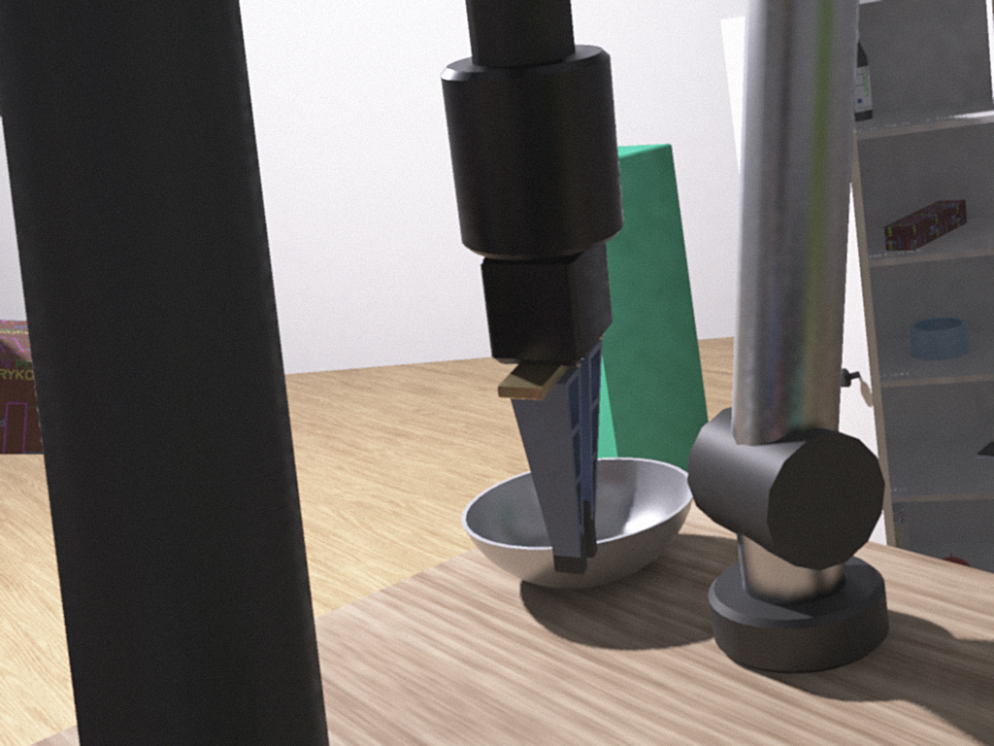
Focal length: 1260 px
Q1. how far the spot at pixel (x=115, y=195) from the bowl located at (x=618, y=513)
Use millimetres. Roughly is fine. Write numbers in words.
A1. Eight hundred millimetres.

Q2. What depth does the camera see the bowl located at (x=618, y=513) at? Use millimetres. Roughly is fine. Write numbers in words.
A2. Nine hundred eighty millimetres.

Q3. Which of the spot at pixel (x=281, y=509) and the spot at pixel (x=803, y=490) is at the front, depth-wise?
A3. The spot at pixel (x=281, y=509).

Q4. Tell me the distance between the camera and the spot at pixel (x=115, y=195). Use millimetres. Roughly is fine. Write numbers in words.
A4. Two hundred eight millimetres.

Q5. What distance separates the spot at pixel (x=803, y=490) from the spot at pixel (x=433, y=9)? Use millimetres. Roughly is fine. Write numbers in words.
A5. Three thousand four hundred eighty millimetres.

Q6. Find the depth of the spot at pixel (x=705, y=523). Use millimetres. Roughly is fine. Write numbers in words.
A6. Nine hundred seventy-four millimetres.

